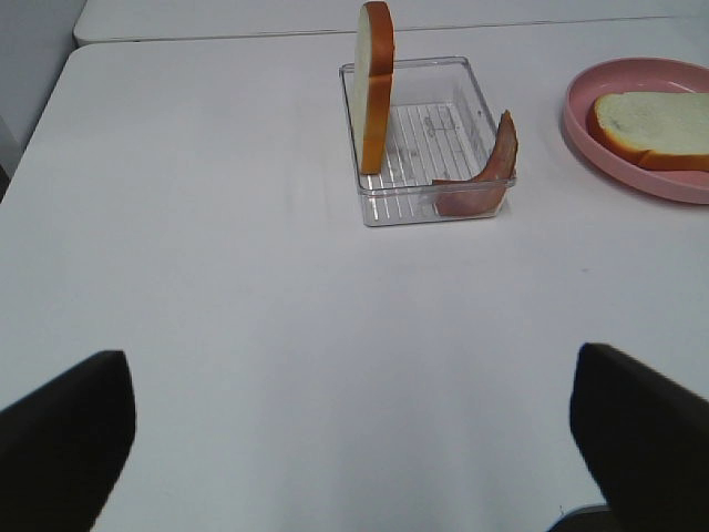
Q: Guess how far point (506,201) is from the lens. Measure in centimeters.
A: 50.8 centimeters.
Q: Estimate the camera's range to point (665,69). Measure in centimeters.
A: 60.1 centimeters.
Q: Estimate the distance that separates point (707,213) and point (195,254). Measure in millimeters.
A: 455 millimeters.
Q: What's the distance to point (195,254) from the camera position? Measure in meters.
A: 0.467 meters.
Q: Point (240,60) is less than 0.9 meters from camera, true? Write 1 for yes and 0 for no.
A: 1
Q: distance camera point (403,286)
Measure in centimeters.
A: 44.5 centimeters.
